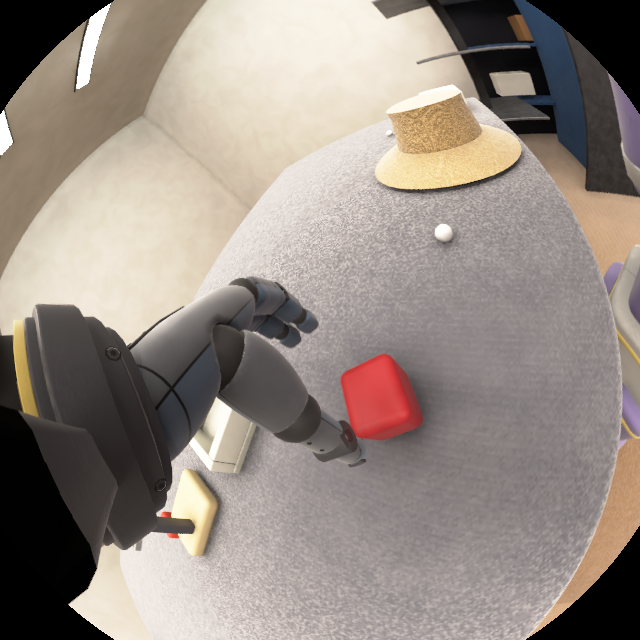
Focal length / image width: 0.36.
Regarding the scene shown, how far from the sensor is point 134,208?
2.59 metres

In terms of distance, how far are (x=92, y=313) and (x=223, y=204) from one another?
3.15 m

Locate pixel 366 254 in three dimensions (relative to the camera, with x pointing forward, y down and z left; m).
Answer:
(0.306, -0.091, -0.065)

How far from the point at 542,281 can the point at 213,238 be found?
14.942 feet

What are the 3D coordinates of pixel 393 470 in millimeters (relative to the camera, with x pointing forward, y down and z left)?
(155, 124, -61)

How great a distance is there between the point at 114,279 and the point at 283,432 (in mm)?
4039

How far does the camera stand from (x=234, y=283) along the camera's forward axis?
4.33 inches

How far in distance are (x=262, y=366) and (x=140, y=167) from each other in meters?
4.78

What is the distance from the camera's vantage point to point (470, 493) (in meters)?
0.11

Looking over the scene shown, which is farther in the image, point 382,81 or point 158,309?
point 158,309

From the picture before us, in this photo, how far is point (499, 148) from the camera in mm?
213

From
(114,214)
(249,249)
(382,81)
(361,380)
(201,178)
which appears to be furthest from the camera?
(201,178)

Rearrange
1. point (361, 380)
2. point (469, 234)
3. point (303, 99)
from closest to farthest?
point (361, 380) < point (469, 234) < point (303, 99)

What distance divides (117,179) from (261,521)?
4.67 m

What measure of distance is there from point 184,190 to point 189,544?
469.9 cm

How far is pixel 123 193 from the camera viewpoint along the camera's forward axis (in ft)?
7.80

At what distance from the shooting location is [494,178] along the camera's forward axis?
0.23 meters

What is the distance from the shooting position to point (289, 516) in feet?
0.58

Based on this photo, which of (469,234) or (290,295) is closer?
(290,295)

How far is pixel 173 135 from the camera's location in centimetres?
271.2

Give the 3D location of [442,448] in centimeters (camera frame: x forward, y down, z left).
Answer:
(14.2, 10.1, -9.6)

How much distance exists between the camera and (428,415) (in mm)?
163

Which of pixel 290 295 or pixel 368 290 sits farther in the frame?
pixel 368 290
